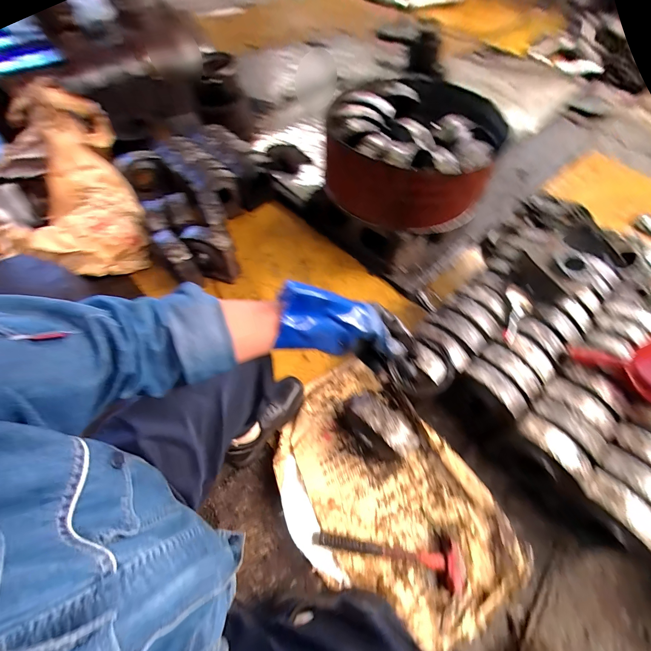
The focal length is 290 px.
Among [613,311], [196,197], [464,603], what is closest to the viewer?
[464,603]

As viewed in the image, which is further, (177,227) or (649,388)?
(177,227)

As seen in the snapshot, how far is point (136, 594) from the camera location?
21.2 centimetres

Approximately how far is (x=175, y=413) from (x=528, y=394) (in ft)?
2.526

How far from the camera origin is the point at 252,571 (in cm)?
65.3

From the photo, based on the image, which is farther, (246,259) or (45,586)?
(246,259)

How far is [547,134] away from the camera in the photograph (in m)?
1.388

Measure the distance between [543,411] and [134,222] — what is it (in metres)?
1.454

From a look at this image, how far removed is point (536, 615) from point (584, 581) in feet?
0.482

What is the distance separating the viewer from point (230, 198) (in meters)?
1.382

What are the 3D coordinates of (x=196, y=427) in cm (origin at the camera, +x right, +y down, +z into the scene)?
(-18.0, 14.2, 40.4)

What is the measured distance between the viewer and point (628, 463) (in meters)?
0.620

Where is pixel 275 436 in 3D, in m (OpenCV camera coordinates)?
(-0.137, 0.302, 0.789)

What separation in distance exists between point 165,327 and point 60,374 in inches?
4.03

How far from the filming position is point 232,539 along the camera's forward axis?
434 mm

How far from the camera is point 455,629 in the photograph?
23.38 inches

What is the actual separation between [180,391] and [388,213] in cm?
82.4

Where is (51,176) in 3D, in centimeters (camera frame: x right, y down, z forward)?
(-100.7, -54.8, 106.4)

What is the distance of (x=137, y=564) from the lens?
0.732ft

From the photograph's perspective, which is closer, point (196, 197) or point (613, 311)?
point (613, 311)

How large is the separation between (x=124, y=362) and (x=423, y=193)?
80.4 centimetres

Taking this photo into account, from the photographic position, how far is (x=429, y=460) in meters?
0.765

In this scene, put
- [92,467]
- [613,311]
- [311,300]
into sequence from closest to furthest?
1. [92,467]
2. [311,300]
3. [613,311]
